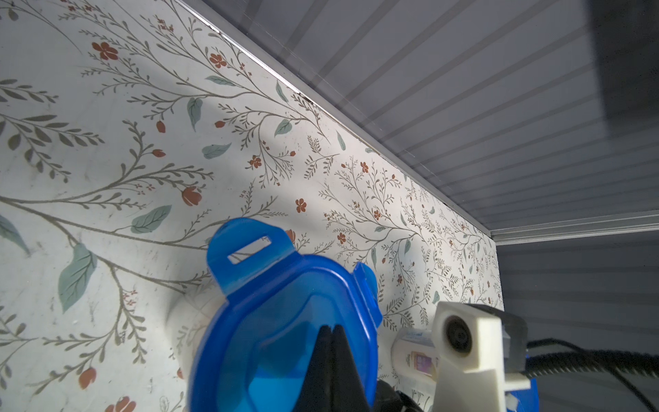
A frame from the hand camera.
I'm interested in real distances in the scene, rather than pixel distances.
**What is the direct line distance between the spot at pixel (175,178) and the spot at pixel (360,175)? Roughly is fine. Answer in a sentence.**
A straight line from the spot at pixel (175,178) to the spot at pixel (360,175) would be 25 centimeters long.

**Need depth of the spot at pixel (360,175) from the camera. Roughly is fine. Answer in a sentence.**
The camera sees the spot at pixel (360,175) at a depth of 37 centimeters.

**What depth would a depth sensor at the camera report for the spot at pixel (555,294)? Roughly is fine. Answer in a sentence.**
Relative to the camera, the spot at pixel (555,294) sits at a depth of 63 centimeters.

**Please estimate how far the spot at pixel (74,390) lies from the spot at pixel (399,88). Roughly is fine. Answer in a sentence.**
The distance of the spot at pixel (74,390) from the spot at pixel (399,88) is about 43 centimeters.

**Which is closest to the camera between the spot at pixel (160,74) and the spot at pixel (399,88)? Answer in a sentence.**
Comparing how far the spot at pixel (160,74) and the spot at pixel (399,88) are from the camera, the nearer is the spot at pixel (160,74).

**hey which is further back, the spot at pixel (175,178) or the spot at pixel (74,390)
Answer in a sentence.**
Of the spot at pixel (175,178) and the spot at pixel (74,390), the one sitting further away is the spot at pixel (175,178).

**Measure how far the spot at pixel (452,236) and the spot at pixel (555,294) are from each other. Roughly is fine. Reply in plain English.**
Straight-line distance, the spot at pixel (452,236) to the spot at pixel (555,294): 38 centimeters.

